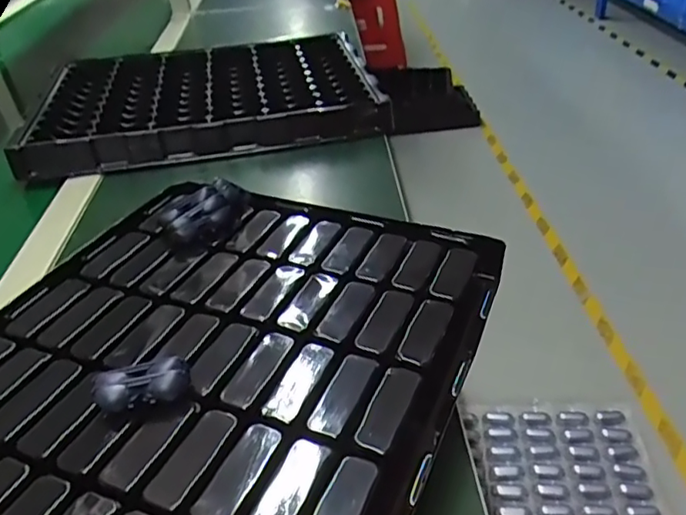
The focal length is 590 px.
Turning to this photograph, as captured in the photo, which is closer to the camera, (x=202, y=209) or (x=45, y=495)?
(x=45, y=495)

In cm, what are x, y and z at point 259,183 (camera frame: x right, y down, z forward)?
(-10.5, -9.3, 75.1)

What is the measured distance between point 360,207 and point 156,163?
25.5 centimetres

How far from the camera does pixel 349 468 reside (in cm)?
32.7

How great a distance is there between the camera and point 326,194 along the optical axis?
771 millimetres

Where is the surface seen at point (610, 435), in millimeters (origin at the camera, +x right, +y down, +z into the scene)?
(489, 325, 1046)

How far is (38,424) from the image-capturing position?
371mm

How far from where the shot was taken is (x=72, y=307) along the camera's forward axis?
46.2 centimetres

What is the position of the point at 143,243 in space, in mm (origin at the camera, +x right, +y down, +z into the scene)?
(-172, -12, 522)

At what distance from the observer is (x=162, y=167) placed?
2.405ft

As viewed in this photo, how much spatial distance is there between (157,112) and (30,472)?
54.0cm

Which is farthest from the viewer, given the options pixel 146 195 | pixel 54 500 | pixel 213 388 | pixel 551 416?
pixel 551 416

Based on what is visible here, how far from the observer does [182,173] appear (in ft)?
2.371

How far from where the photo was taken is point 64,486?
13.23 inches

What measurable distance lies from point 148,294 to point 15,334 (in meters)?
0.093

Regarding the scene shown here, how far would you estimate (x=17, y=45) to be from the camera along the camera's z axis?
1.374 m

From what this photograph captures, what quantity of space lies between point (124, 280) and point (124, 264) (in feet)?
0.062

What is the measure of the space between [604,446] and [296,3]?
4.861ft

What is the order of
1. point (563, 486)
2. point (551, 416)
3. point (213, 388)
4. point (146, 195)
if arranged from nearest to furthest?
point (213, 388)
point (146, 195)
point (563, 486)
point (551, 416)

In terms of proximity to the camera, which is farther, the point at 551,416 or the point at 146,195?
the point at 551,416

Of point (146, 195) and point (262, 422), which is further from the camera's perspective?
point (146, 195)

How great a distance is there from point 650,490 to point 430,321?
80.5cm

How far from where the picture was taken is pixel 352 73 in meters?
0.867
